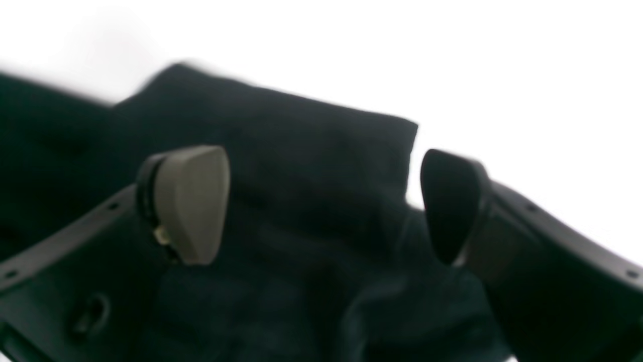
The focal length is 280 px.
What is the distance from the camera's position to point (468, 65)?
0.223 m

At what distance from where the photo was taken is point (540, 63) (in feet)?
0.729

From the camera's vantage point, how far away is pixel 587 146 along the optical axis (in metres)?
0.222

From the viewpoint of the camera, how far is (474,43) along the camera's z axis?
223mm

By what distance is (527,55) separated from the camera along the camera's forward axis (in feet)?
0.729

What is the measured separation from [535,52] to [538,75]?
19mm

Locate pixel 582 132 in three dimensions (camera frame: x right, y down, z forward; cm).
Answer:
(21.3, -4.0, 22.2)

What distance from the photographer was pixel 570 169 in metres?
0.223

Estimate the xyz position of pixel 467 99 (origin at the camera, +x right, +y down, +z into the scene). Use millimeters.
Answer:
(118, -66, 223)

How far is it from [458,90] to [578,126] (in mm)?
103

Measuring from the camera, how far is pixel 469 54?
0.732 feet

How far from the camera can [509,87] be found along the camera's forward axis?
0.731 feet

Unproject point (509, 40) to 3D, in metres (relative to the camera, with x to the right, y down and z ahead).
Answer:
(0.152, -0.115, 0.222)

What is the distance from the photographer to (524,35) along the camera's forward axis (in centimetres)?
22.2
